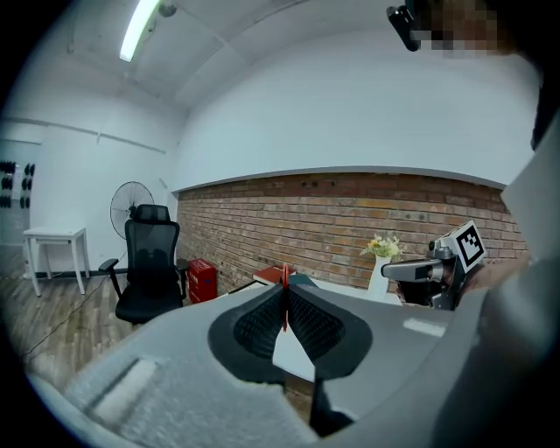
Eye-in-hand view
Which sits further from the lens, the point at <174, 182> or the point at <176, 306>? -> the point at <174, 182>
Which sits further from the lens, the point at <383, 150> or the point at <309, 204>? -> the point at <309, 204>
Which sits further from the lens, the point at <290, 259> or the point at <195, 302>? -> the point at <195, 302>
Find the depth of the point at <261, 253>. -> 1.045 meters
